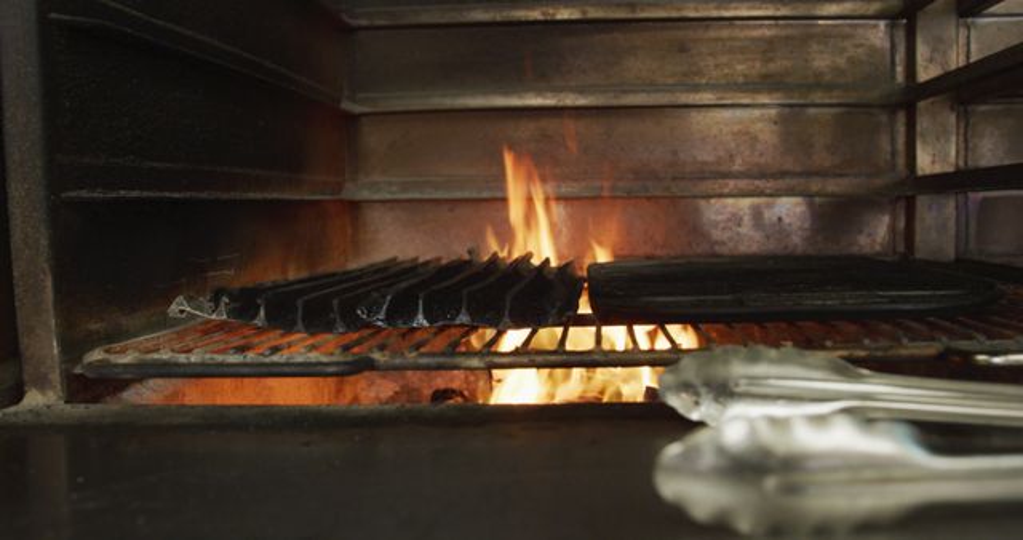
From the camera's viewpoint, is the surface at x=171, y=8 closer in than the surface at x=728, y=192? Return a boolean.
True
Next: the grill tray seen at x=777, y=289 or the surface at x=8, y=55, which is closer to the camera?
The surface at x=8, y=55
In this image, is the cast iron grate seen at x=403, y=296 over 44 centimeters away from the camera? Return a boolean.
True
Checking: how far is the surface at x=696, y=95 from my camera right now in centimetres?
Roughly 111.9 centimeters
